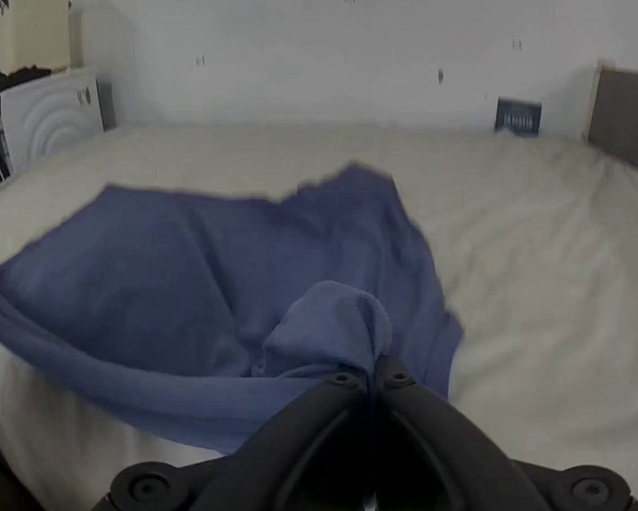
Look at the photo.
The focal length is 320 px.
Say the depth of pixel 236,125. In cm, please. 102.1 cm.
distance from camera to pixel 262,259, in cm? 35.4 cm.
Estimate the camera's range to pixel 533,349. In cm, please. 23.5 cm.
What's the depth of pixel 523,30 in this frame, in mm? 762 mm.
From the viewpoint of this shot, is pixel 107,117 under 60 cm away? No.
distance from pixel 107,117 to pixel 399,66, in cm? 152.6 cm.
